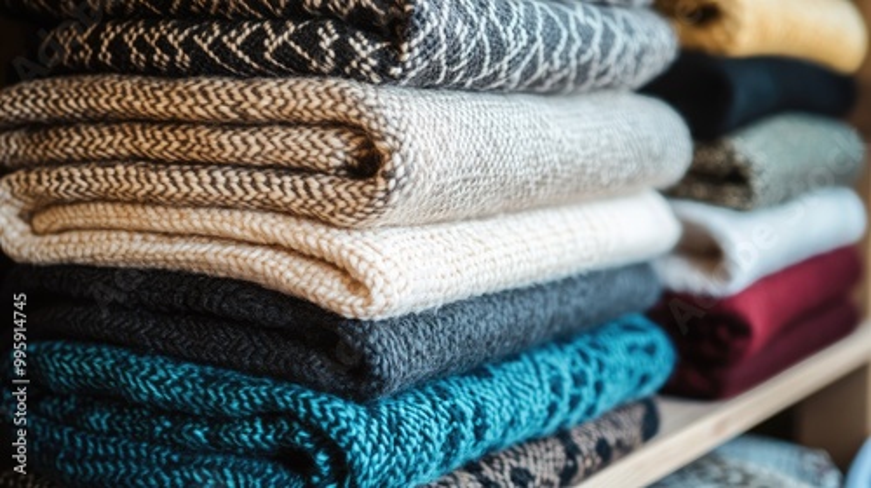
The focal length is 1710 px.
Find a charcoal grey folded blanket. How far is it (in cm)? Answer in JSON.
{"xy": [310, 328], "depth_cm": 114.6}
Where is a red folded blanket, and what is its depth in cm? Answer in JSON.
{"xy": [756, 309], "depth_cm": 151.8}
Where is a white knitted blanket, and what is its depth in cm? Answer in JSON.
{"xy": [756, 241], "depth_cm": 152.2}
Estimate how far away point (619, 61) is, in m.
1.337
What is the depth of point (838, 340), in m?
1.720
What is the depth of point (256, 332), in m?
1.164
